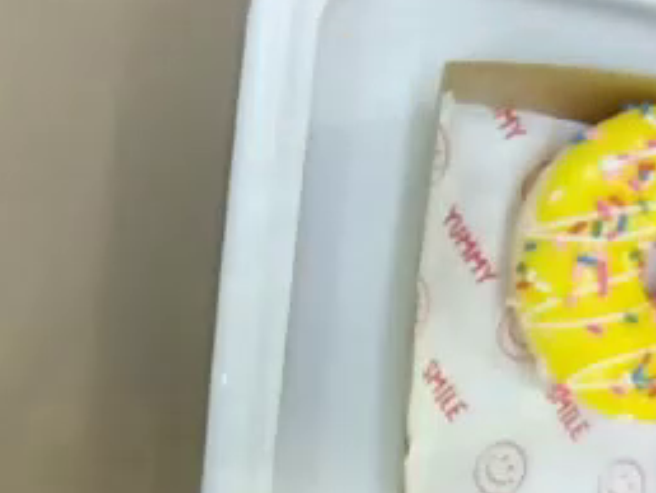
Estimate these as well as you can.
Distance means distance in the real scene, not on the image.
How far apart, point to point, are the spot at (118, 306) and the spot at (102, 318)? 0.6 centimeters
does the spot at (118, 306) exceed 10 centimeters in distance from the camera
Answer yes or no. yes
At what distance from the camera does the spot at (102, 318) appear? 25.9 centimeters
